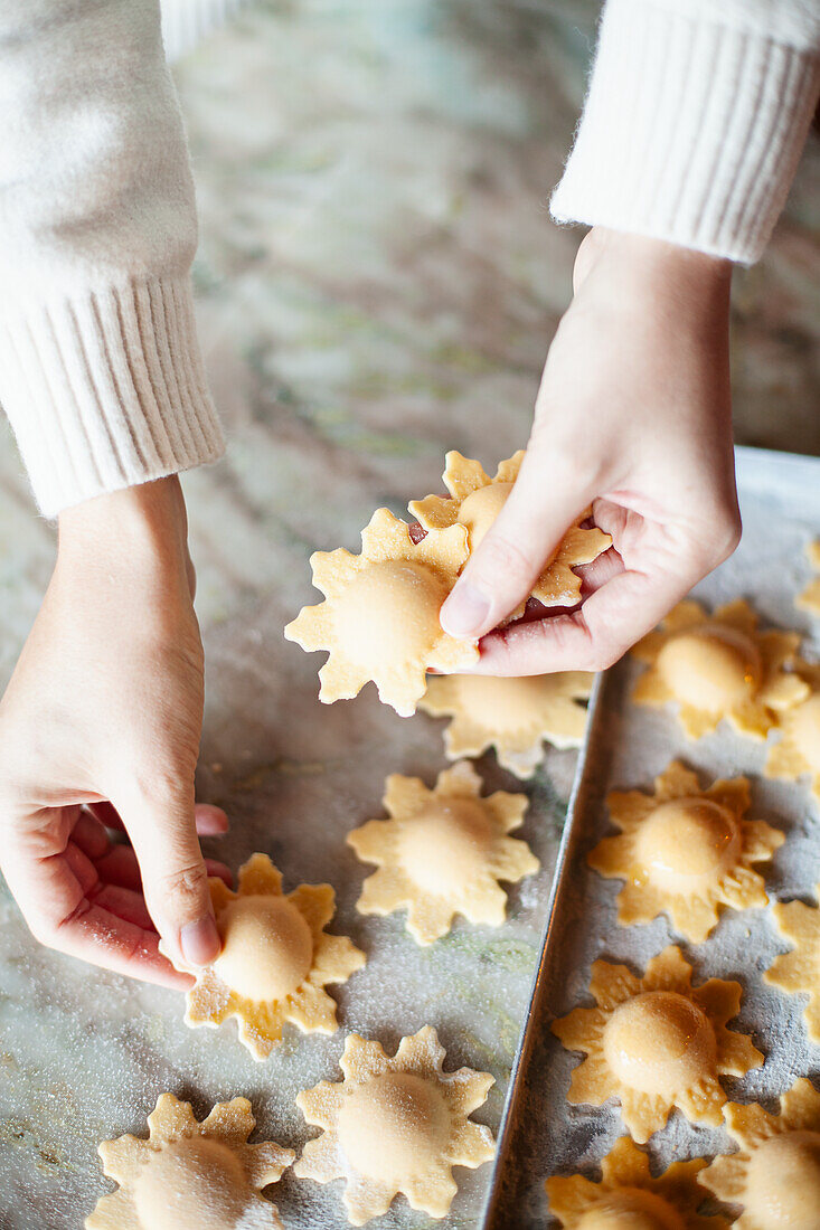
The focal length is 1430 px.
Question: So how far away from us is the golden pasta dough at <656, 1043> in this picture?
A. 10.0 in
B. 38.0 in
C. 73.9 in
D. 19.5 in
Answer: D

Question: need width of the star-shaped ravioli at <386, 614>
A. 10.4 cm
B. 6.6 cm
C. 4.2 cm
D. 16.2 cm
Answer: B

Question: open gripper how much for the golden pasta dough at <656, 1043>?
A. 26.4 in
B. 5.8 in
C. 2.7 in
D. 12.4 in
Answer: C

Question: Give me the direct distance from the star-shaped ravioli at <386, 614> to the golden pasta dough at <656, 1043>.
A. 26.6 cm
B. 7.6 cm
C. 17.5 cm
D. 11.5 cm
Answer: C

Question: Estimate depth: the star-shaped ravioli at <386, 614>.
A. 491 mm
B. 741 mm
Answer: A

